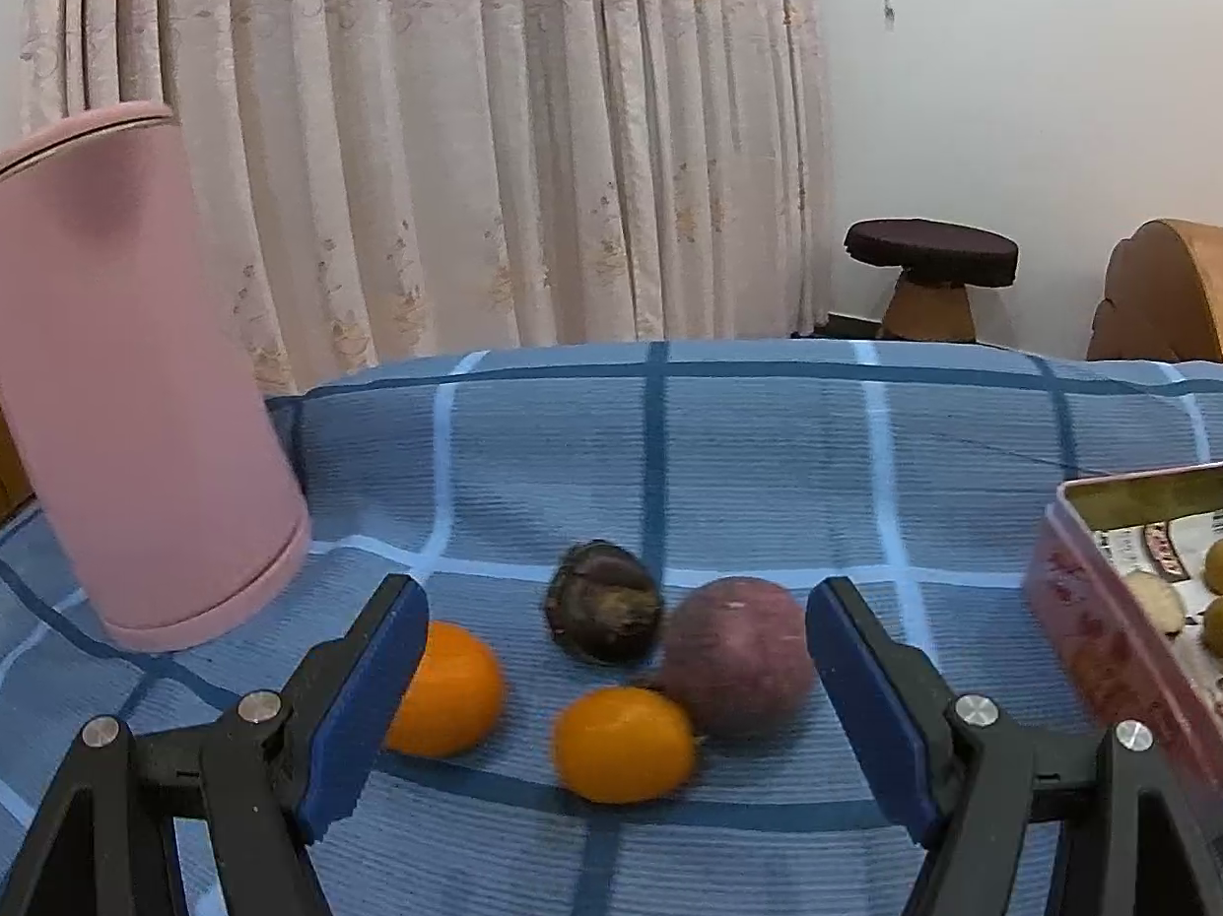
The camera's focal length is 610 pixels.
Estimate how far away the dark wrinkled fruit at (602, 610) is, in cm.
21.5
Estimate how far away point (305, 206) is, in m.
0.803
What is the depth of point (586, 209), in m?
1.248
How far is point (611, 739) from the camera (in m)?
0.147
